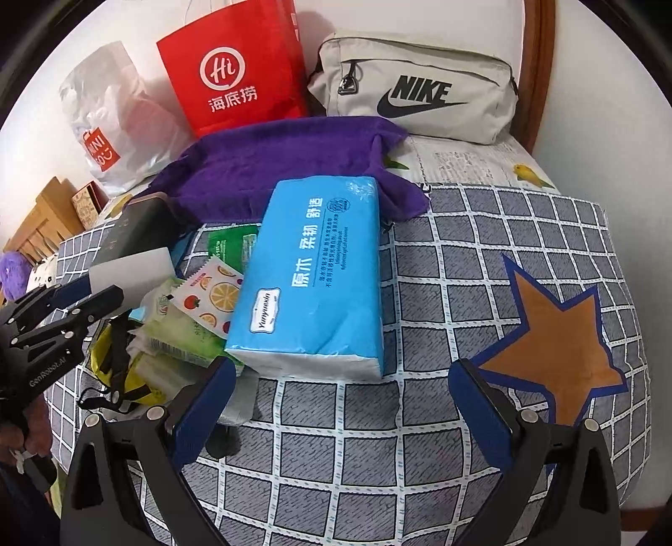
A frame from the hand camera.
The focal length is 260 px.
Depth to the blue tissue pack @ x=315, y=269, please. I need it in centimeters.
15.2 centimetres
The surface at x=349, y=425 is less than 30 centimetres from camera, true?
Yes
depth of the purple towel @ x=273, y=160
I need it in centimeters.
33.4 centimetres
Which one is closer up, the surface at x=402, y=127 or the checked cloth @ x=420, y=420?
The checked cloth @ x=420, y=420
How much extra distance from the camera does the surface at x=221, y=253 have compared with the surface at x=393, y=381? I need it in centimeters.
7.8 centimetres
